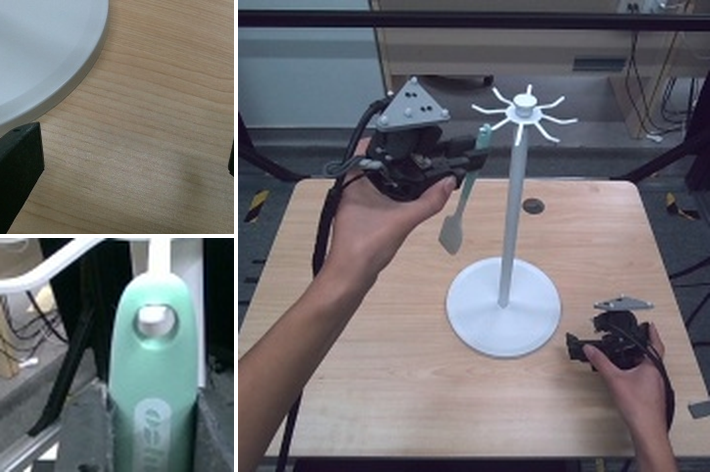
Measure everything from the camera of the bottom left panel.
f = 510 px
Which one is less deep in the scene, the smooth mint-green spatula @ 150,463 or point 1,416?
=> smooth mint-green spatula @ 150,463
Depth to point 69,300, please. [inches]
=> 64.1
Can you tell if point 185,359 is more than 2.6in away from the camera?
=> yes
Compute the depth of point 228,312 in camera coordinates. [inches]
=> 60.4
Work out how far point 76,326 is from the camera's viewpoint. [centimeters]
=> 153.8
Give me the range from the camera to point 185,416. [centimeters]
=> 11.2
